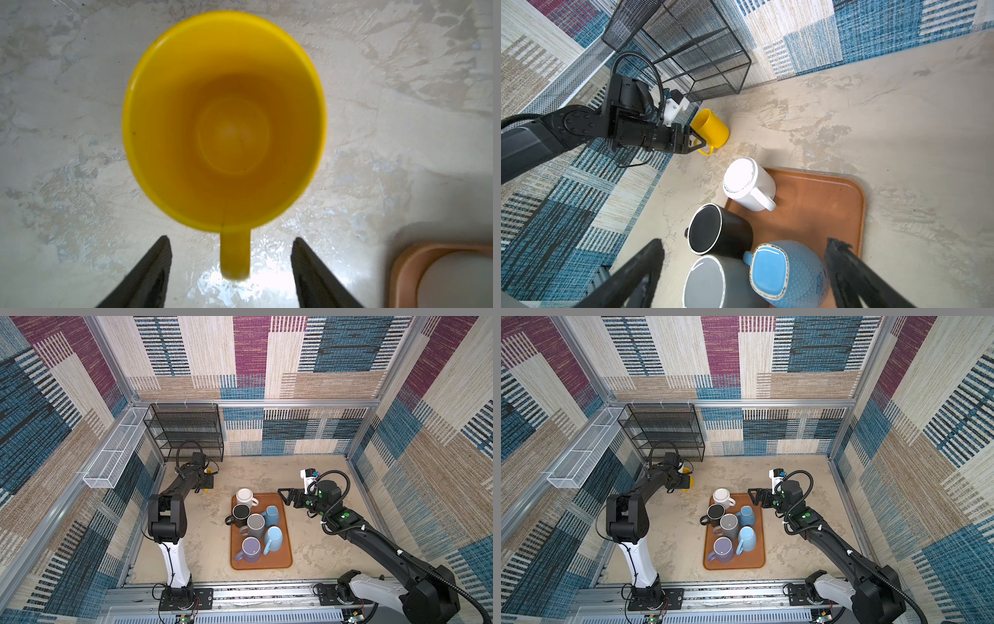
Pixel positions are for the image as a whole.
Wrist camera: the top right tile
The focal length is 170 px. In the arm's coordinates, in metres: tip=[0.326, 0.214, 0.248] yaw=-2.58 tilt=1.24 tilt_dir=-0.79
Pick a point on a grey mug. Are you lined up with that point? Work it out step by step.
Grey mug: pixel (706, 280)
Where the gripper would land if lowered vertically: (834, 285)
Error right in the picture ≈ -0.139 m
Error up in the picture ≈ 0.007 m
Picture right, in the arm's axes = (cos(yaw), sin(yaw)) = (cos(-2.58), sin(-2.58)) = (-0.846, -0.533)
Picture up, in the arm's axes = (-sin(yaw), cos(yaw)) = (0.533, -0.846)
Move = error right × picture right + error up × picture up = -0.139 × (-0.846, -0.533) + 0.007 × (0.533, -0.846) = (0.121, 0.068) m
Target = tip + move = (0.326, 0.214) + (0.121, 0.068) = (0.447, 0.282) m
Length of the move = √(0.121² + 0.068²) = 0.139 m
Lined up (within 0.02 m)? 0.139 ≥ 0.02, so no
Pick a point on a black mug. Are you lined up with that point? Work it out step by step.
Black mug: pixel (706, 229)
Where the gripper would land if lowered vertically: (834, 285)
Error right in the picture ≈ -0.162 m
Error up in the picture ≈ 0.076 m
Picture right, in the arm's axes = (cos(yaw), sin(yaw)) = (cos(-2.58), sin(-2.58)) = (-0.846, -0.533)
Picture up, in the arm's axes = (-sin(yaw), cos(yaw)) = (0.533, -0.846)
Move = error right × picture right + error up × picture up = -0.162 × (-0.846, -0.533) + 0.076 × (0.533, -0.846) = (0.178, 0.022) m
Target = tip + move = (0.326, 0.214) + (0.178, 0.022) = (0.504, 0.236) m
Length of the move = √(0.178² + 0.022²) = 0.179 m
Lined up (within 0.02 m)? 0.179 ≥ 0.02, so no
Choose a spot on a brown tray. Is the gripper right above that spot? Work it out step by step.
Brown tray: pixel (820, 191)
Where the gripper would land if lowered vertically: (834, 285)
Error right in the picture ≈ 0.021 m (measured parallel to the ground, though from here the point appears left of the landing spot)
Error up in the picture ≈ 0.127 m
Picture right, in the arm's axes = (cos(yaw), sin(yaw)) = (cos(-2.58), sin(-2.58)) = (-0.846, -0.533)
Picture up, in the arm's axes = (-sin(yaw), cos(yaw)) = (0.533, -0.846)
Move = error right × picture right + error up × picture up = 0.021 × (-0.846, -0.533) + 0.127 × (0.533, -0.846) = (0.050, -0.119) m
Target = tip + move = (0.326, 0.214) + (0.050, -0.119) = (0.376, 0.095) m
Length of the move = √(0.050² + (-0.119)²) = 0.129 m
Lined up (within 0.02 m)? 0.129 ≥ 0.02, so no
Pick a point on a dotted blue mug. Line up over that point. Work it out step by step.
Dotted blue mug: pixel (770, 269)
Where the gripper would land if lowered vertically: (834, 285)
Error right in the picture ≈ -0.045 m
Error up in the picture ≈ 0.011 m
Picture right, in the arm's axes = (cos(yaw), sin(yaw)) = (cos(-2.58), sin(-2.58)) = (-0.846, -0.533)
Picture up, in the arm's axes = (-sin(yaw), cos(yaw)) = (0.533, -0.846)
Move = error right × picture right + error up × picture up = -0.045 × (-0.846, -0.533) + 0.011 × (0.533, -0.846) = (0.044, 0.015) m
Target = tip + move = (0.326, 0.214) + (0.044, 0.015) = (0.370, 0.229) m
Length of the move = √(0.044² + 0.015²) = 0.046 m
Lined up before moving (within 0.02 m)? 0.046 ≥ 0.02, so no
